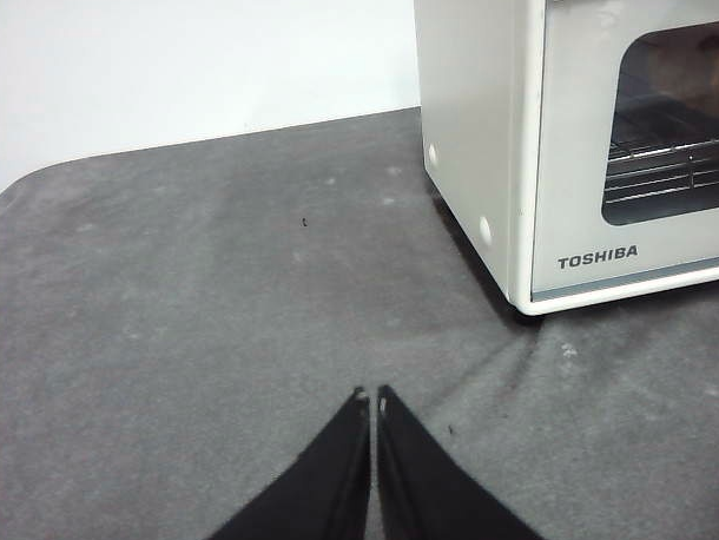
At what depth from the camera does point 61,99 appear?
0.651 metres

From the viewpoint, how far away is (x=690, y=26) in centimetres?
21.1

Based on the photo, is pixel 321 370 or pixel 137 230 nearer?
pixel 321 370

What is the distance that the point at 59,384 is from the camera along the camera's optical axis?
0.323 metres

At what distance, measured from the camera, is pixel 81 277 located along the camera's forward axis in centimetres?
43.0

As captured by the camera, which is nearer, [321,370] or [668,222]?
[668,222]

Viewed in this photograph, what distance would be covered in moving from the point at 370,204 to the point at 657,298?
0.241 metres

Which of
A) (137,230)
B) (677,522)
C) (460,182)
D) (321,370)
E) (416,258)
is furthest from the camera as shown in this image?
(137,230)

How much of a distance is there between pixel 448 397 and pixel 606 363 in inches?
3.36

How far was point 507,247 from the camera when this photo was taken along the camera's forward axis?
0.270 metres

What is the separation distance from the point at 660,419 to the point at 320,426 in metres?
0.161

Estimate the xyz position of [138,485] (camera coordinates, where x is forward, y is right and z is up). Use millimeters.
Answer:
(255, -104, -101)

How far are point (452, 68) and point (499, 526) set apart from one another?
288 mm

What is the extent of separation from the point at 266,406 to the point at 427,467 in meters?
0.216

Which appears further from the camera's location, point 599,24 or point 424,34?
point 424,34

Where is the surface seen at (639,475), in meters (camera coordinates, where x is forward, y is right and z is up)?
(0.223, 0.118, -0.087)

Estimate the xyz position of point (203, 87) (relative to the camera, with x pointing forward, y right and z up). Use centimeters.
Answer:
(65.6, -18.8, 22.0)

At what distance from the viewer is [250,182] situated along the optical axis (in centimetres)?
55.4

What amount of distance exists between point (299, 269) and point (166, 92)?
15.14 inches

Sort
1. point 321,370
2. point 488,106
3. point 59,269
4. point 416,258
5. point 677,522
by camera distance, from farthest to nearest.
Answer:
point 59,269 → point 416,258 → point 321,370 → point 488,106 → point 677,522

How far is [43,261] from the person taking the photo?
0.463 metres

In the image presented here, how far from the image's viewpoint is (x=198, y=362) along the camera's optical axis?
0.323m

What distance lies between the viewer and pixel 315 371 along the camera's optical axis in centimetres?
30.3
